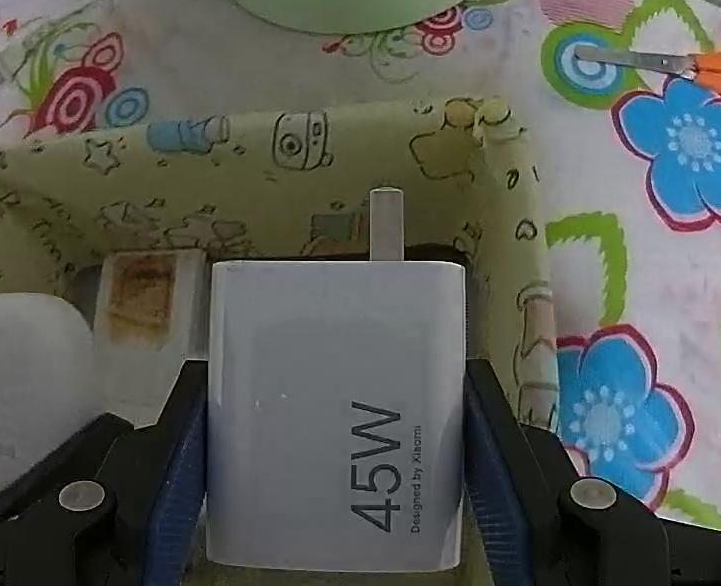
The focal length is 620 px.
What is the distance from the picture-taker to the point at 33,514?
0.239 feet

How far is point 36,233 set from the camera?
0.733 ft

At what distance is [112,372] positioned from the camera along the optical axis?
0.22 metres

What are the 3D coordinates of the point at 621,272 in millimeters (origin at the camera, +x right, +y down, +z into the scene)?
(114, -7, 251)

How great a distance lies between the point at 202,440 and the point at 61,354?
0.06 m

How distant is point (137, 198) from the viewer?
0.20m

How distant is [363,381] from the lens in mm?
106

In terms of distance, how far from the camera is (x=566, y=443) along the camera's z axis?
0.23 m

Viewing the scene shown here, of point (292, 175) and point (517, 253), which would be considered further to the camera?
point (292, 175)

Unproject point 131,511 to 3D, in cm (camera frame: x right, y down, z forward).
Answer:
(-3.1, 3.1, 7.7)

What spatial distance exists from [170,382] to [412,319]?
0.13 m

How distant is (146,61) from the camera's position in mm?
315

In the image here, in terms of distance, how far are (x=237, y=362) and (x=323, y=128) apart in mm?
90

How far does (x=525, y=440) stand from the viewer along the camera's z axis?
0.09 meters

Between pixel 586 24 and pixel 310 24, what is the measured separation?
15.1cm

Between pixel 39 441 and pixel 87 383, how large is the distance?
0.065 ft

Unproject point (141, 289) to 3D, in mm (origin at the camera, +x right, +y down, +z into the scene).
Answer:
(-84, 0, 226)

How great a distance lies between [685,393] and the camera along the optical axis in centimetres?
23.1

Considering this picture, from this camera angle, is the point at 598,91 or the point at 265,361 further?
the point at 598,91

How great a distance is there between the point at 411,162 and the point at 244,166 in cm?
5.2

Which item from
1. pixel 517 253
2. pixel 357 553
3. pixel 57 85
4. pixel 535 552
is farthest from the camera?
pixel 57 85

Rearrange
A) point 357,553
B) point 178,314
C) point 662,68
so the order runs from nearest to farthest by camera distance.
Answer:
point 357,553 → point 178,314 → point 662,68

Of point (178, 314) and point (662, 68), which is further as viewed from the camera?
point (662, 68)
